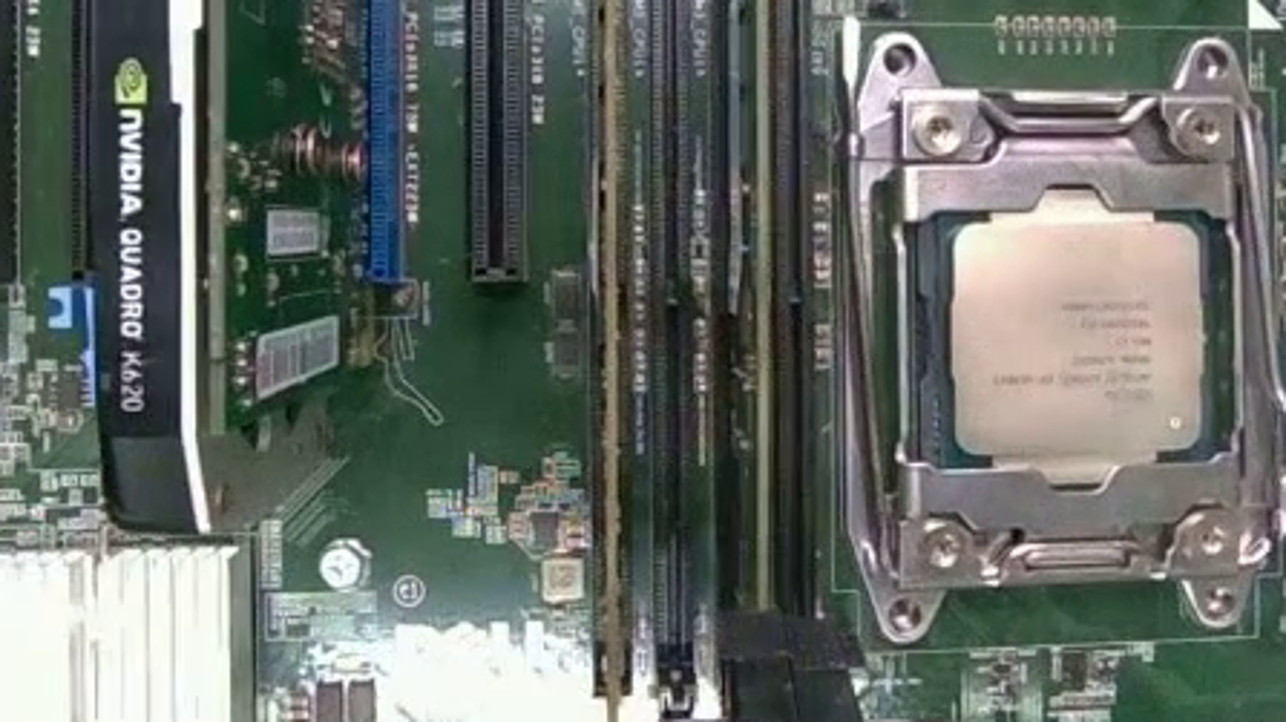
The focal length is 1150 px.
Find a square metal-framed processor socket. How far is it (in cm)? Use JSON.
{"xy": [1077, 329], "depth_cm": 19.0}
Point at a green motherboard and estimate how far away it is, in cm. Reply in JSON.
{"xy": [487, 473], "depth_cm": 18.8}
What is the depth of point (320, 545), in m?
0.18
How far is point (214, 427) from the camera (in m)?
0.12
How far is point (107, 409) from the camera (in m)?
0.12
